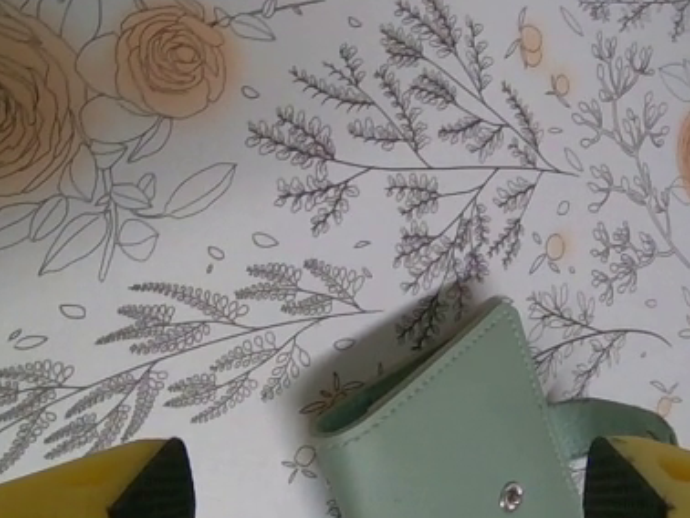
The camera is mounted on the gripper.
Depth to pixel (466, 57), please. A rough figure will do.
0.21m
Which is more close to camera, pixel (291, 318) or pixel (546, 447)?
Pixel (291, 318)
Is it pixel (66, 188) or pixel (347, 462) that's closer to the camera?
Pixel (66, 188)
Let me know the depth of pixel (539, 106). A rough figure will do.
0.23m
